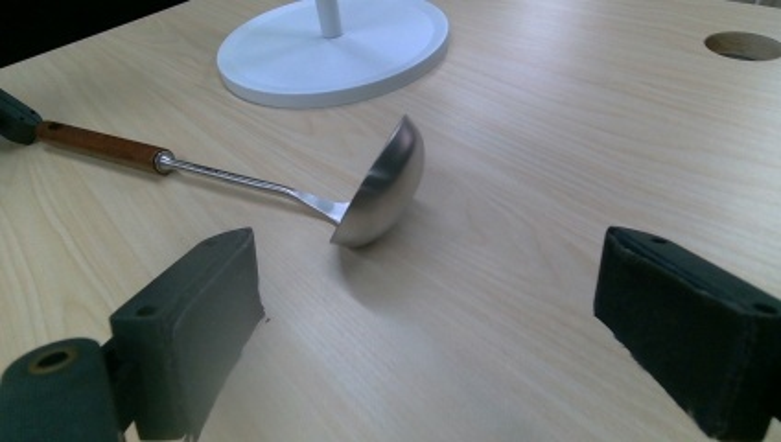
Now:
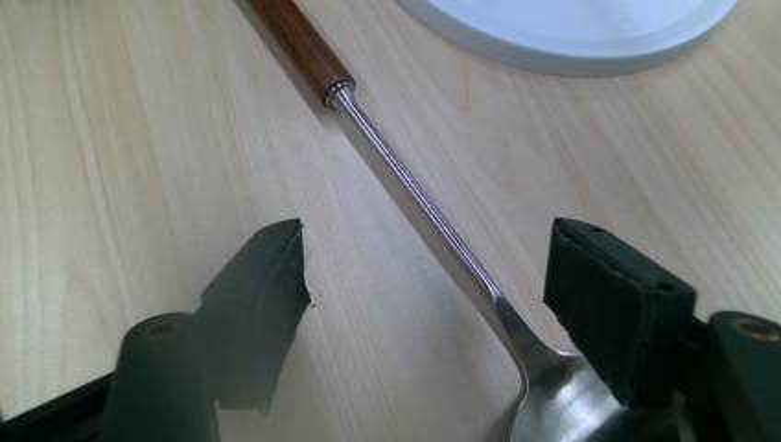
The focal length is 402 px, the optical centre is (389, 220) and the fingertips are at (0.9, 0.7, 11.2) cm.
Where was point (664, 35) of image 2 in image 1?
[412, 60]
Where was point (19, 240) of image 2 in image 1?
[23, 298]
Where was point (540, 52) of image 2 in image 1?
[343, 91]
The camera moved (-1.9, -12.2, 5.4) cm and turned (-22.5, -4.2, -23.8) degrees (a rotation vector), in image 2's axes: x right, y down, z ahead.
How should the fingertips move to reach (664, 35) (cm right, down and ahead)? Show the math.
In image 1: (412, 60)
Lens distortion: small
Without the rotation = (412, 60) rotated by (22.5, 4.2, 23.8) degrees = (573, -129)
Parallax in y = -129 − 35 = -164 px
Pixels from centre = -129 − 220 = -349 px
Depth = (focal length × move down − pixels from centre × move ahead) ÷ parallax = (402 × (-12.2) − (-349) × 5.4) ÷ (-164) = (-4904.4 − (-1884.6)) ÷ (-164) = -3019.8 ÷ (-164) = 18.4 cm
Right of the camera ≈ 12.7 cm
Down from the camera ≈ -8.6 cm
From the fingertips = (right, down, depth) − fingertips = (12.7, -8.6, 18.4) − (0.9, 0.7, 11.2) = (11.8, -9.3, 7.2) cm
Between the fingers? no
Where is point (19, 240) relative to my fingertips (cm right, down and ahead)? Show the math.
In image 1: (23, 298)
Lens distortion: small
Without the rotation = (23, 298) rotated by (22.5, 4.2, 23.8) degrees = (81, -9)
Parallax in y = -9 − 240 = -249 px
Pixels from centre = -9 − 220 = -229 px
Depth = (focal length × move down − pixels from centre × move ahead) ÷ parallax = (402 × (-12.2) − (-229) × 5.4) ÷ (-249) = (-4904.4 − (-1236.6)) ÷ (-249) = -3667.8 ÷ (-249) = 14.7 cm
Right of the camera ≈ -13.7 cm
Down from the camera ≈ 0.7 cm
From the fingertips = (right, down, depth) − fingertips = (-13.7, 0.7, 14.7) − (0.9, 0.7, 11.2) = (-14.6, 0.0, 3.5) cm
Between the fingers? no
